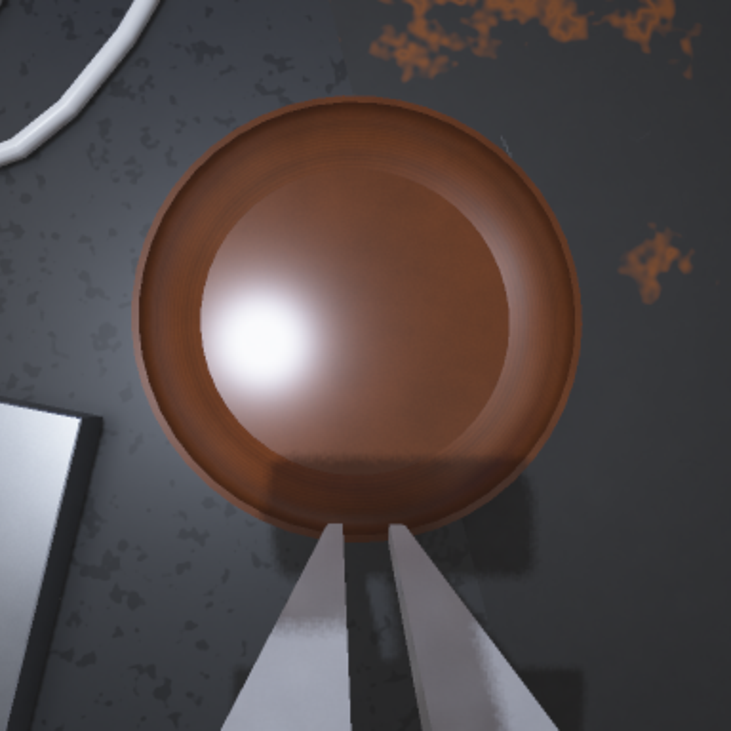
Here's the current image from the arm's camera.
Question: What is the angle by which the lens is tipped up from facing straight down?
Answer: About 7°.

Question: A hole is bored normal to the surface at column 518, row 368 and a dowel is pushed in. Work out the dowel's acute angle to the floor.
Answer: About 64°.

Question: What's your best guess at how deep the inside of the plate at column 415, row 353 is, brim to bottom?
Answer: About 1.3 cm.

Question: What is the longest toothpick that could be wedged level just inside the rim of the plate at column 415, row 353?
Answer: About 13.3 cm.

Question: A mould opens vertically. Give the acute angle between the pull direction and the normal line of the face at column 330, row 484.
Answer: About 24°.

